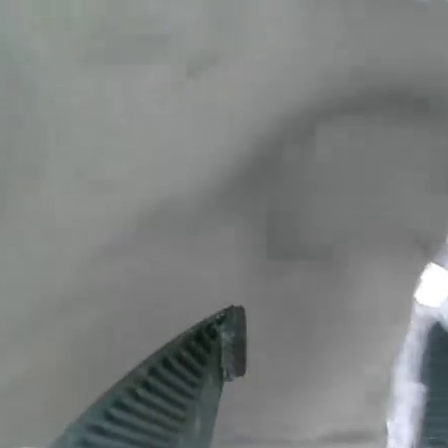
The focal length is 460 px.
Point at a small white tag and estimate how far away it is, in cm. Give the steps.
Pixel: (436, 284)
Edges: (424, 306), (444, 269)
Span in the image = sqrt((444 - 424)^2 + (306 - 269)^2) = 42 px
Actual span ≈ 1.6 cm
Depth = focal length * actual span / span in the image = 460 * 1.6 / 42 = 17.5 cm
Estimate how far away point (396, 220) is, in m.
0.168
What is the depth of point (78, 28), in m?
0.138
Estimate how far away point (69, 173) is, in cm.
15.1
